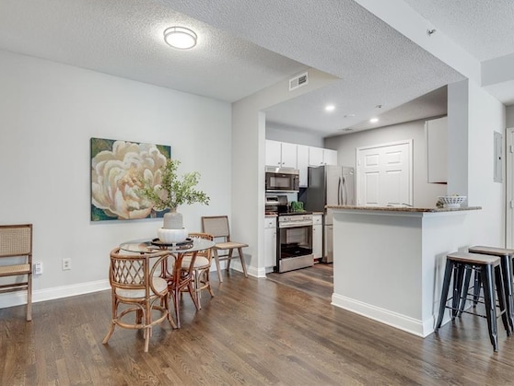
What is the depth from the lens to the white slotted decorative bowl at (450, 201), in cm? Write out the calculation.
Edges: (438, 200), (465, 200)
Physical size parallel to the image plane ≈ 26.8 cm
Size in pixels = 465 − 438 = 27 px
Focal length ≈ 300 px
Depth = focal length × physical size ÷ size in pixels = 300 × 26.8 ÷ 27 = 297.8 cm
